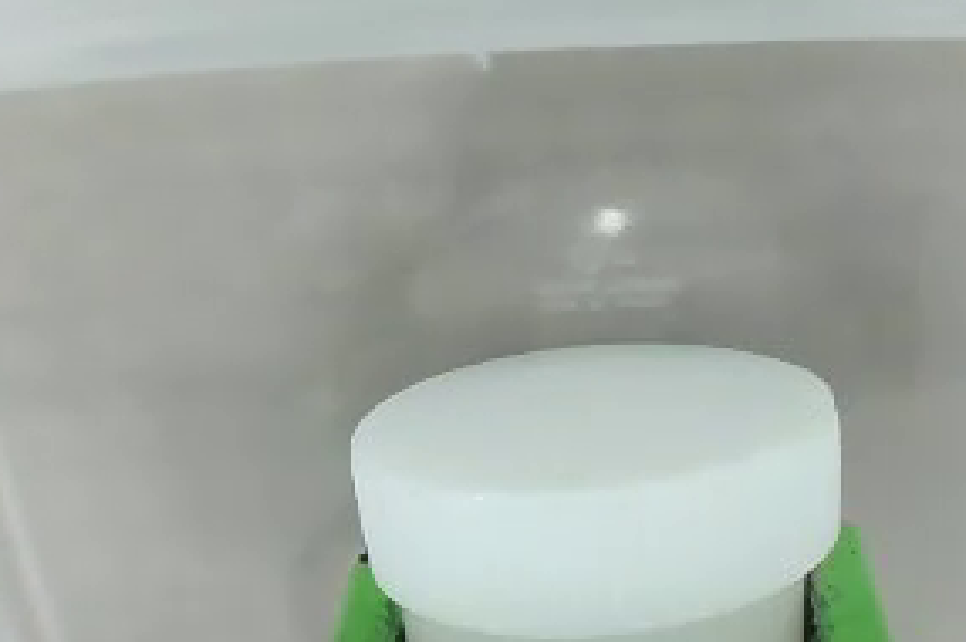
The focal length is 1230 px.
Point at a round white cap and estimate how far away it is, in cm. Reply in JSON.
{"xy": [596, 488], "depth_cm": 11.9}
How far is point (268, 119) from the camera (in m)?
0.14
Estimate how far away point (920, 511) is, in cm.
16.6
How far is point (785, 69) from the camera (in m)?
0.14
